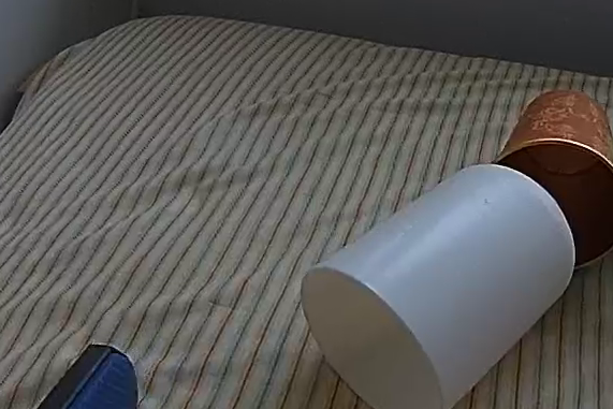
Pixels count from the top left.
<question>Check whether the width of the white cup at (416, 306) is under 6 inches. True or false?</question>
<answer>true</answer>
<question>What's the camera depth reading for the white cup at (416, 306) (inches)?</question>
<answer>approx. 8.4 inches</answer>
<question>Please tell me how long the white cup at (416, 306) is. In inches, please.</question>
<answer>approx. 4.3 inches</answer>
